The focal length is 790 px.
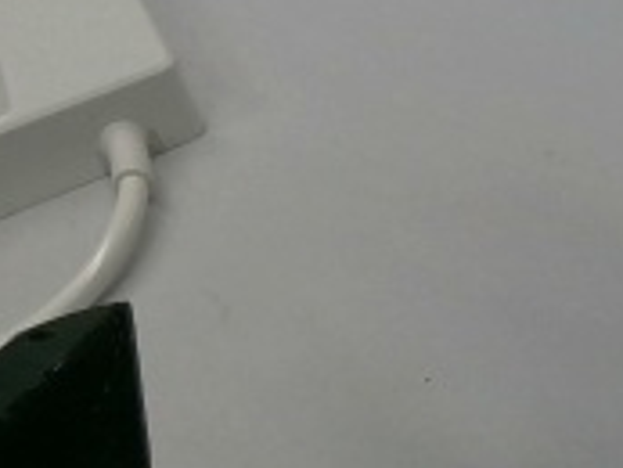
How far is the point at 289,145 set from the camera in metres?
0.22

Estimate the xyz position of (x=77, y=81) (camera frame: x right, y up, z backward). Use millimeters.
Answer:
(-59, 39, -217)

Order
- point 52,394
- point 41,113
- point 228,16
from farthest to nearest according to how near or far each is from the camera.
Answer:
point 228,16, point 41,113, point 52,394

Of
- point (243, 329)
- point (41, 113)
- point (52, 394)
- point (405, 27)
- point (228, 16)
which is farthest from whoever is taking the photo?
point (228, 16)

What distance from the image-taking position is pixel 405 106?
0.22 m

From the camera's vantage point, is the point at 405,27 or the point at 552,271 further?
the point at 405,27

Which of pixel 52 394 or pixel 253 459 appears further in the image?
pixel 253 459

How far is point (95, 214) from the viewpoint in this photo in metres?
0.22

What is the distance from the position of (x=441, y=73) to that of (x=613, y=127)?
0.178 ft

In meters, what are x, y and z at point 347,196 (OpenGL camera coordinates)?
(0.010, 0.009, -0.200)

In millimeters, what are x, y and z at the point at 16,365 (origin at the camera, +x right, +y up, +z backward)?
(-28, -13, -81)

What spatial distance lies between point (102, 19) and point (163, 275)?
8.5cm

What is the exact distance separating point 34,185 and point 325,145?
7.8 cm

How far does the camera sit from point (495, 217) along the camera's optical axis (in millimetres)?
183

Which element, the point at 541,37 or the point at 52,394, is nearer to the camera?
the point at 52,394

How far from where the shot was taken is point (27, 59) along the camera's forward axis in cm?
23.0

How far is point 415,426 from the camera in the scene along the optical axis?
0.494 feet

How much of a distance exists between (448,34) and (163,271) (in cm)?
11.3

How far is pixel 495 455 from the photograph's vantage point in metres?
0.14

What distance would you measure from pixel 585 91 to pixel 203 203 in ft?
0.35

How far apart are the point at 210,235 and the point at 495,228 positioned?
71 mm

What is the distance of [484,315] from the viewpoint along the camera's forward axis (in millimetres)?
164

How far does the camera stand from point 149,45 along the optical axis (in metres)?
0.22
